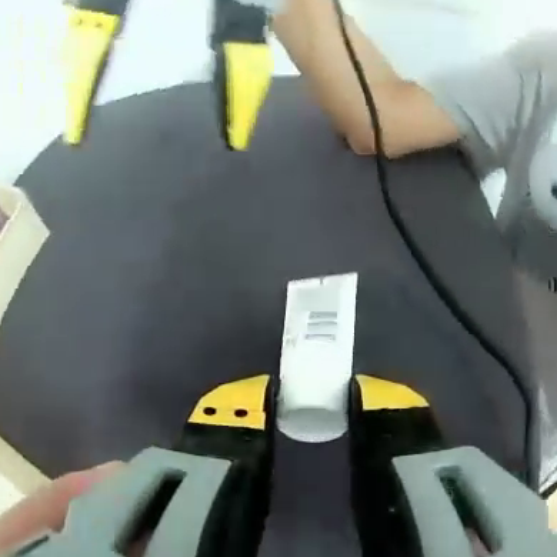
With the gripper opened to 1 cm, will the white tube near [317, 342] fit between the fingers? no
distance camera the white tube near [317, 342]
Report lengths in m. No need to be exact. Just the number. 0.12
